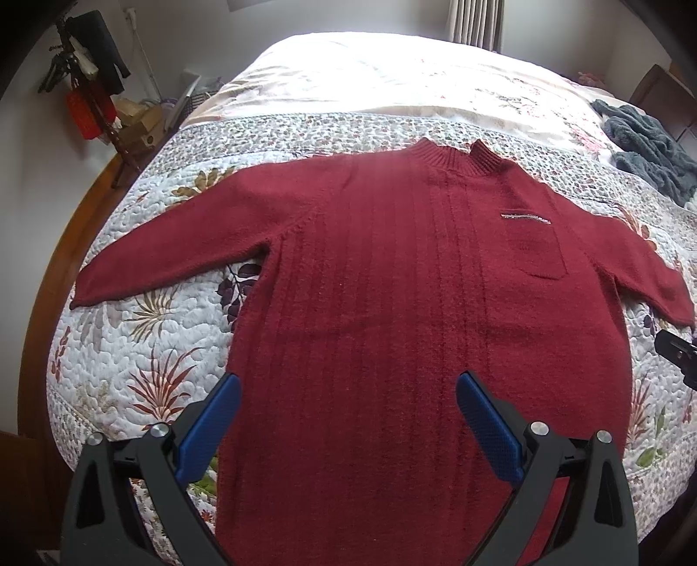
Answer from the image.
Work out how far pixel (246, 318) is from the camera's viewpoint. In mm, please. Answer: It's about 236mm away.
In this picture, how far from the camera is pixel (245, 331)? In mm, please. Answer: Estimated at 230mm.
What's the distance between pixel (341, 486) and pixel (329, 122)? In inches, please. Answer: ~22.1in
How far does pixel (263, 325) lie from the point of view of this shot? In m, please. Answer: Maybe 0.235m.
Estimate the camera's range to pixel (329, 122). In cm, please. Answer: 44.3cm from the camera.
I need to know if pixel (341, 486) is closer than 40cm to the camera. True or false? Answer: True.
